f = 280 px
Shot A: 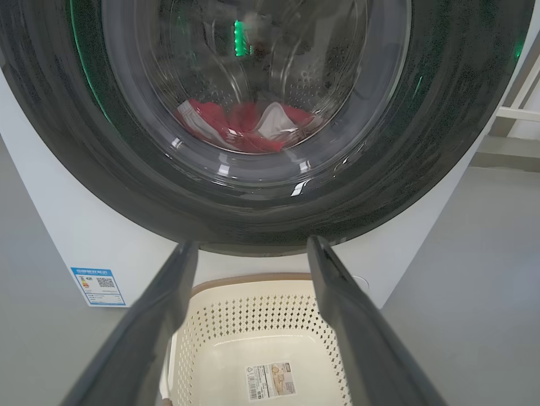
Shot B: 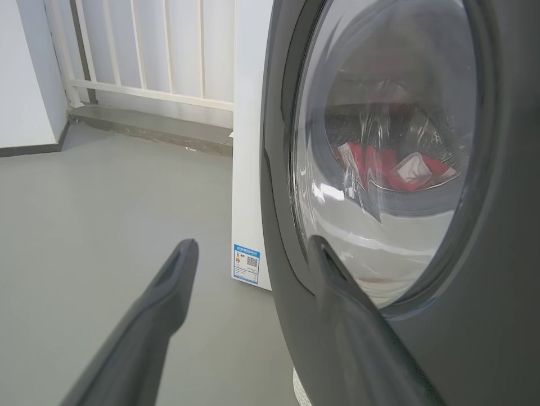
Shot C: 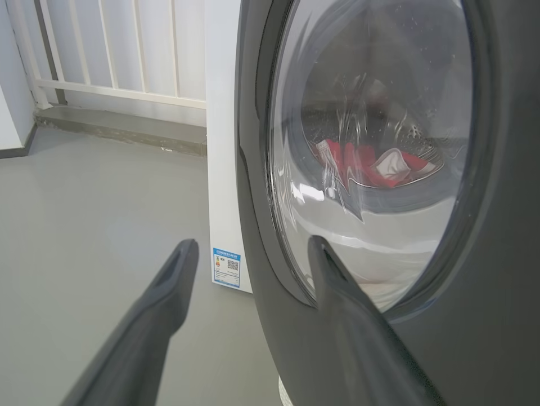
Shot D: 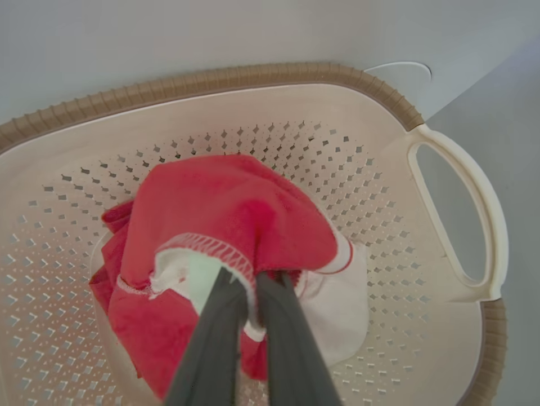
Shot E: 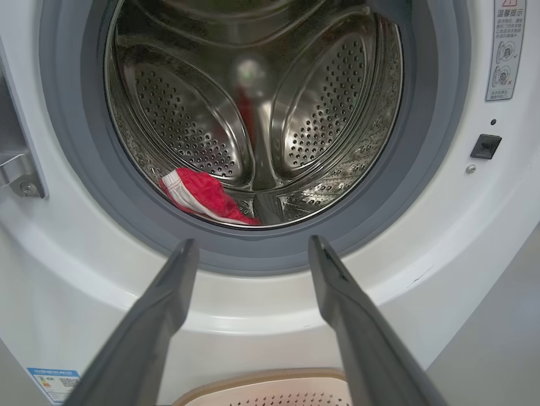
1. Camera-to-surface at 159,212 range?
0.27 metres
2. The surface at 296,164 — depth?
0.53 metres
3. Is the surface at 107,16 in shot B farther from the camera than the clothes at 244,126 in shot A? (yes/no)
yes
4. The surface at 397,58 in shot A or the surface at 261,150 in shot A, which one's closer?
the surface at 397,58 in shot A
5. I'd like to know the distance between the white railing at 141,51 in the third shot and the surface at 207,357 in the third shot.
1.14 metres
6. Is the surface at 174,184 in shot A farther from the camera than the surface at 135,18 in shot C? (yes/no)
no
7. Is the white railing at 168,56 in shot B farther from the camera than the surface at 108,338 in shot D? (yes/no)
yes
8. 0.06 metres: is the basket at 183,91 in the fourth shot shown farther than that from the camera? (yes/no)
yes
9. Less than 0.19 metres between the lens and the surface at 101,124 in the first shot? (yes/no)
no
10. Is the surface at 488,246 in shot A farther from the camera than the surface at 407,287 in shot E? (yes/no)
yes
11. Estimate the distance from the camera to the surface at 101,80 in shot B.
1.27 metres
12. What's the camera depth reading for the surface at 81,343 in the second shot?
0.50 metres
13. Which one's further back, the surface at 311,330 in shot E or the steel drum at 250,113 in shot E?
the steel drum at 250,113 in shot E
